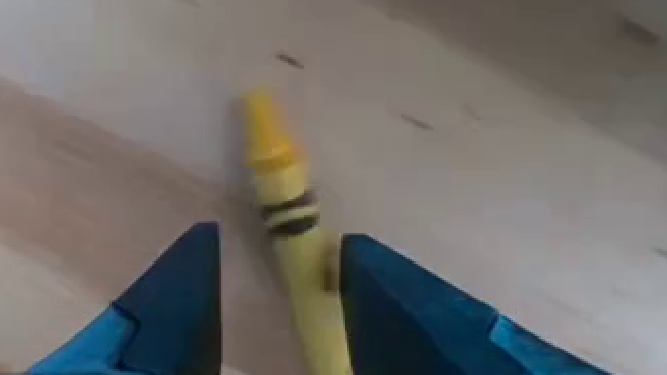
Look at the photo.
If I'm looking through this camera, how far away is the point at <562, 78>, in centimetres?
The point at <562, 78> sits about 10.7 centimetres away.
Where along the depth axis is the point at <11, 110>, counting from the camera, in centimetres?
That's 10.6 centimetres.
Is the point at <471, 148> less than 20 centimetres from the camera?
yep
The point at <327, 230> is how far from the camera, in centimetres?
About 11.6 centimetres from the camera.
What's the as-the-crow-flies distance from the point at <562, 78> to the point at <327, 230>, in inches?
1.8 inches
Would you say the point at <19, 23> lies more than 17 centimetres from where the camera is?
nope
